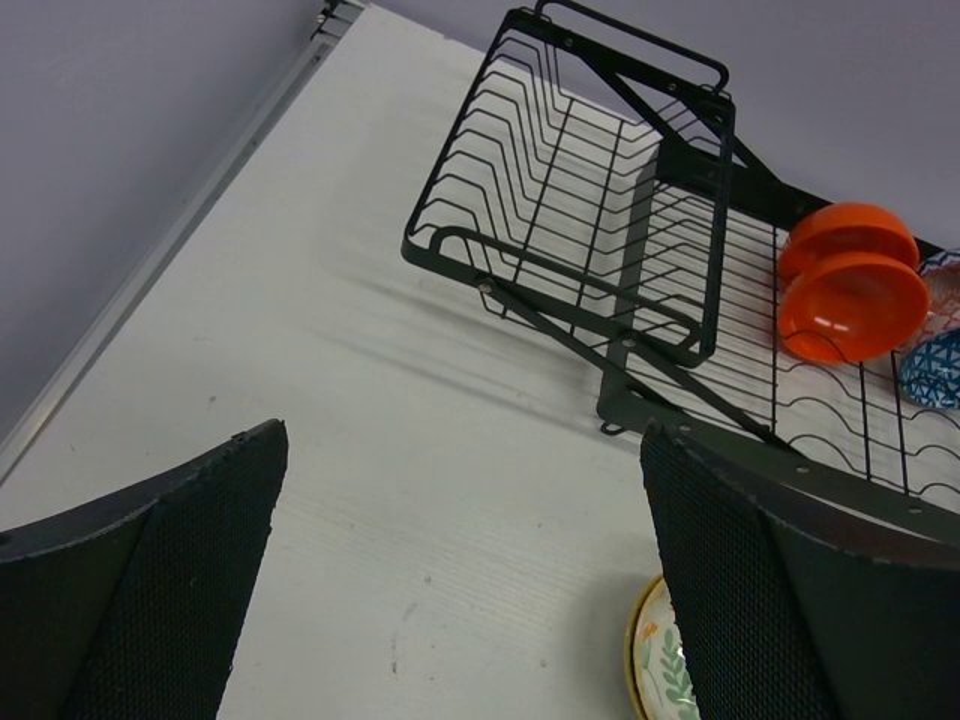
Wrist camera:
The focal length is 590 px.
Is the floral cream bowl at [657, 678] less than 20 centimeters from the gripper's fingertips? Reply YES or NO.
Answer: NO.
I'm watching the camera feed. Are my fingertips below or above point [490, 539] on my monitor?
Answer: Above.
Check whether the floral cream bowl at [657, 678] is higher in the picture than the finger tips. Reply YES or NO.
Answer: NO.
